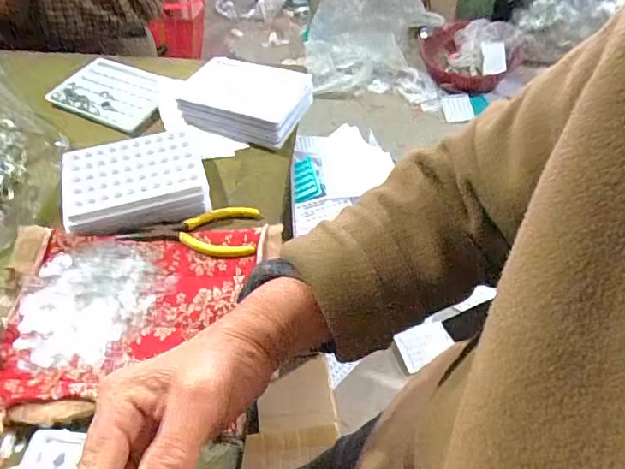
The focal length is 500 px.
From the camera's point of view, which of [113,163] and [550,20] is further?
[550,20]

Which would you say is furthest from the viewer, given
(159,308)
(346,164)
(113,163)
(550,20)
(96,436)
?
(550,20)

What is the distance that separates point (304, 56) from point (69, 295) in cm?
166.4

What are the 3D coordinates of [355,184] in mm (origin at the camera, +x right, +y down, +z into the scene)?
(100, -115, 1144)

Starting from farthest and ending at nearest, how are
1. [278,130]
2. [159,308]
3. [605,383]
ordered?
[278,130], [159,308], [605,383]

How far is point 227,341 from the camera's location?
0.875 feet

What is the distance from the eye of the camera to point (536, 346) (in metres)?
0.180

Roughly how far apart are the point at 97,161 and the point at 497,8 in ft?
5.454

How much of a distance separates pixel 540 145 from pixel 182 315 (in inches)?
11.14

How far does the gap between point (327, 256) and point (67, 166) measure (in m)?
0.300

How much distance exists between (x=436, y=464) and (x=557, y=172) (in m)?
0.183

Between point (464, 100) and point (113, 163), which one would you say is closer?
point (113, 163)

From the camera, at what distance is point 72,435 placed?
0.329 meters

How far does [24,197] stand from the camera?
1.615ft

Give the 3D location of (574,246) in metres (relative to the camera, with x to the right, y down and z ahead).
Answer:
(0.094, 0.004, 0.178)

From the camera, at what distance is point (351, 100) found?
5.705ft

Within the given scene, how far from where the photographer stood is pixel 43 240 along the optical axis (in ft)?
1.385

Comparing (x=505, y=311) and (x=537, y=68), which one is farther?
(x=537, y=68)

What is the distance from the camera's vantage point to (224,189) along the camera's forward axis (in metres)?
0.498

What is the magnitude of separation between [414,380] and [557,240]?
31.6 cm

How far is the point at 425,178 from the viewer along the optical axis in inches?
12.93

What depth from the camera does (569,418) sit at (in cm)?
17.4

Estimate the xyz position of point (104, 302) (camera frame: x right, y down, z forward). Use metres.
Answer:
(-0.167, 0.055, 0.400)
